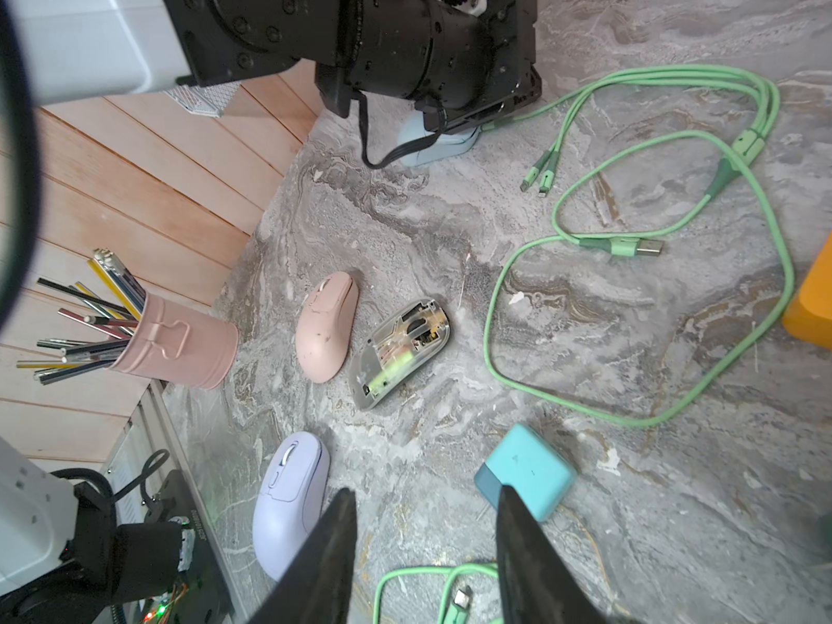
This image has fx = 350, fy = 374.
The physical width of the pink mouse comes out to 0.052 meters.
Of the pair the pink mouse and the teal charger, the one farther out is the pink mouse.
The distance of the pink mouse seen at (328,313) from the pink pencil cup seen at (183,345) is about 0.219 meters.
